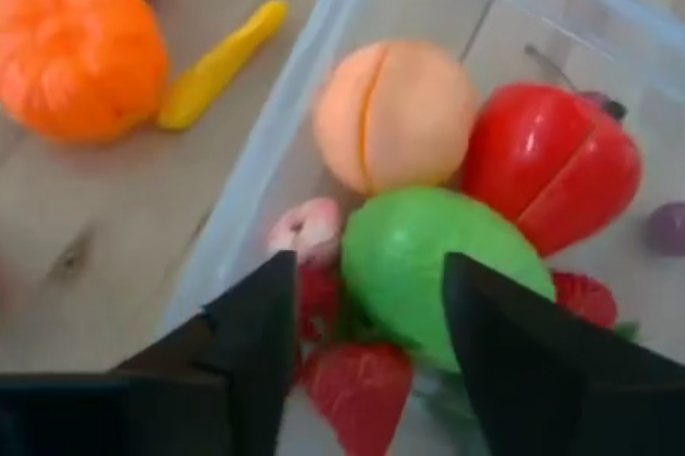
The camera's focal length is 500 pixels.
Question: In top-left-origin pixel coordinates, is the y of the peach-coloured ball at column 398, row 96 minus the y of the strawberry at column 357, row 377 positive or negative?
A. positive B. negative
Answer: B. negative

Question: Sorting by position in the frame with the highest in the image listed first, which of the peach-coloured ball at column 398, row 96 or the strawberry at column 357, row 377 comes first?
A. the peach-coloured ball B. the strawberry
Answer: A. the peach-coloured ball

